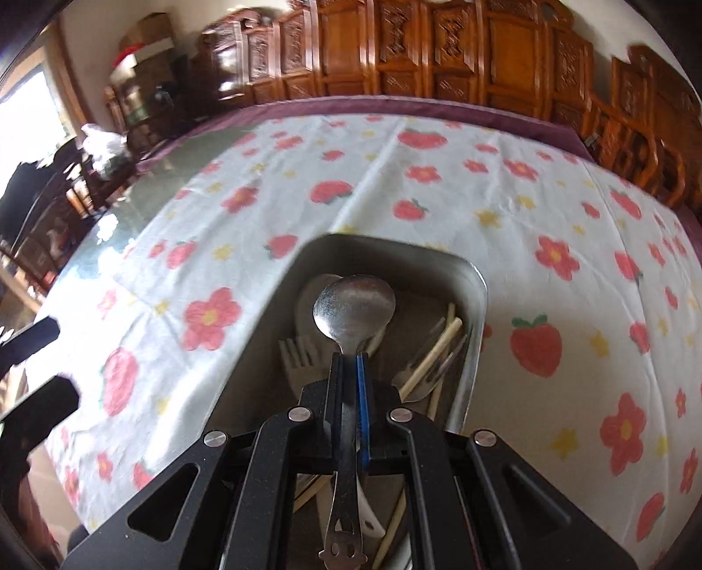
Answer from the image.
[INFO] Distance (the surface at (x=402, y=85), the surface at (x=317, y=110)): 38 cm.
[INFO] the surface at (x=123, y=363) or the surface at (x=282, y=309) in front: The surface at (x=282, y=309).
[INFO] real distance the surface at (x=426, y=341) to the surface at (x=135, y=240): 46 cm.
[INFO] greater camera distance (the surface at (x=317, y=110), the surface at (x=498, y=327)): The surface at (x=317, y=110).
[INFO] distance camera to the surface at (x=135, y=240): 34 cm.
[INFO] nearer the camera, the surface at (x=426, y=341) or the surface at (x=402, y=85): The surface at (x=426, y=341).
